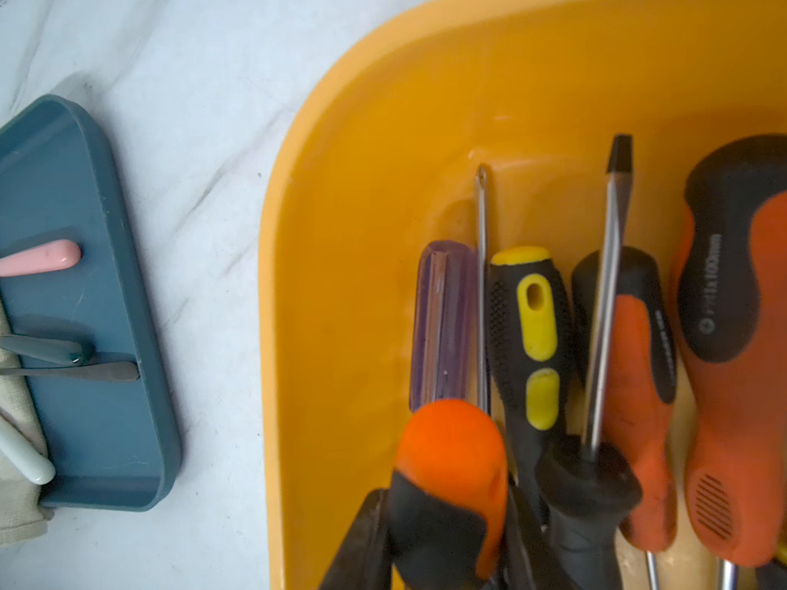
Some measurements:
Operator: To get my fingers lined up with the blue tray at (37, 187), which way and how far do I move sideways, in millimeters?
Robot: 262 mm left
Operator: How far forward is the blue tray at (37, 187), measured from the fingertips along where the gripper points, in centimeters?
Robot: 18.0 cm
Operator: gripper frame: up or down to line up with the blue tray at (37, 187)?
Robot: up
